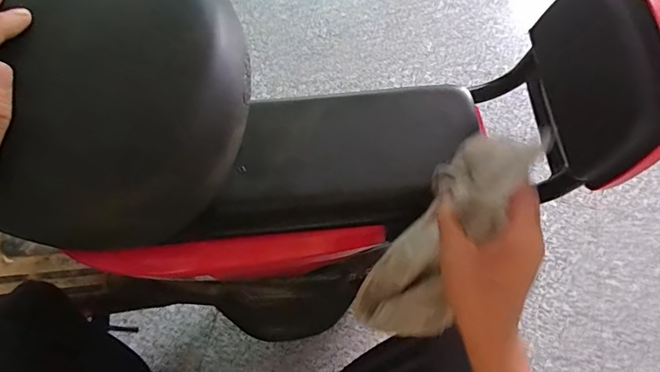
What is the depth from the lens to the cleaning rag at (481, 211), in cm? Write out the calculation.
Edges: (499, 135), (389, 335)
Physical span parallel to the image plane: about 20.1 cm
Span in the image = sqrt((499 - 389)^2 + (335 - 135)^2) = 228 px
Focal length: about 440 px
Distance from the camera = focal length * physical span / span in the image = 440 * 20.1 / 228 = 38.8 cm
